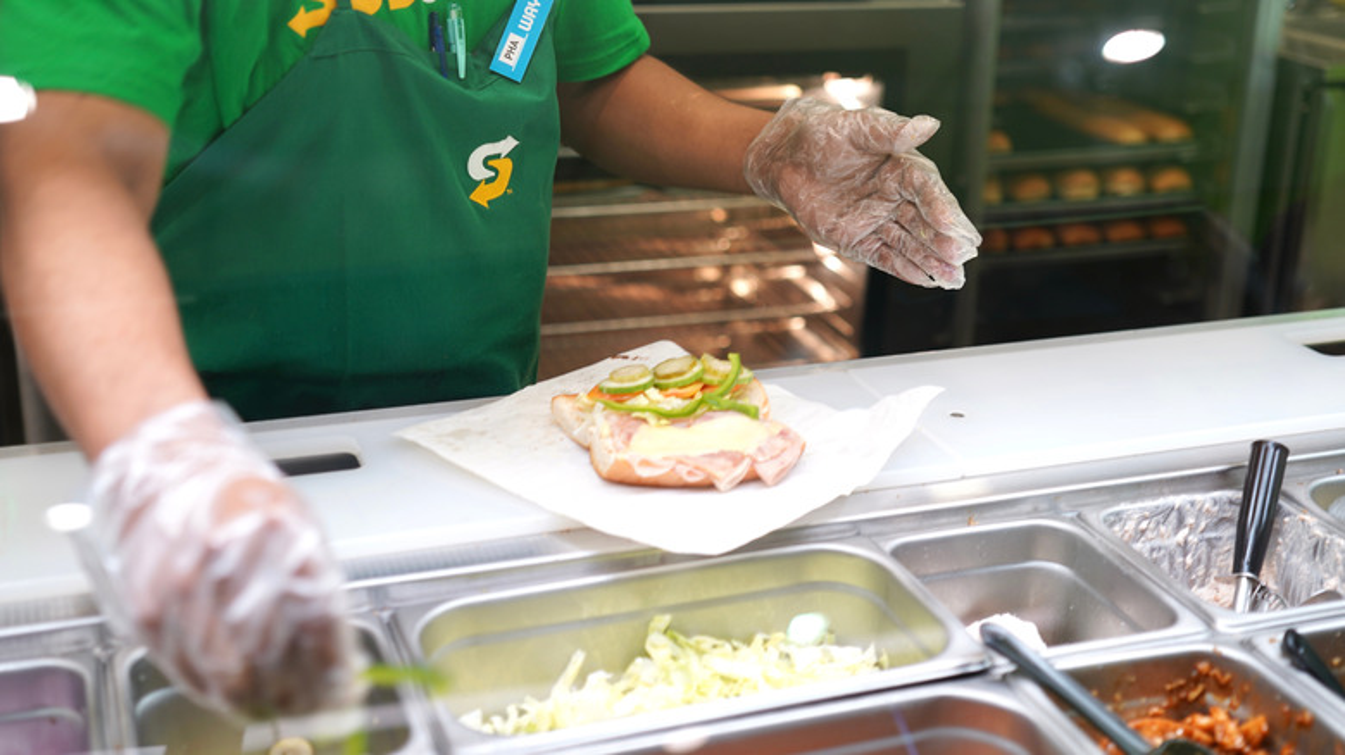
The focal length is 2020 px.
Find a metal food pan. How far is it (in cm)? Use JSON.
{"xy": [1038, 581], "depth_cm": 125.0}
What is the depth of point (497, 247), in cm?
144.1
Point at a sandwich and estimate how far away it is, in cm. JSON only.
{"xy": [680, 424], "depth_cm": 128.9}
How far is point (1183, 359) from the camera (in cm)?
147.0
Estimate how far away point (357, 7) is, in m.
1.316
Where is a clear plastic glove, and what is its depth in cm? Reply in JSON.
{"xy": [218, 567], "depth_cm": 88.2}
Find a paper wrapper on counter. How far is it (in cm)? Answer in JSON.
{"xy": [668, 512], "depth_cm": 121.3}
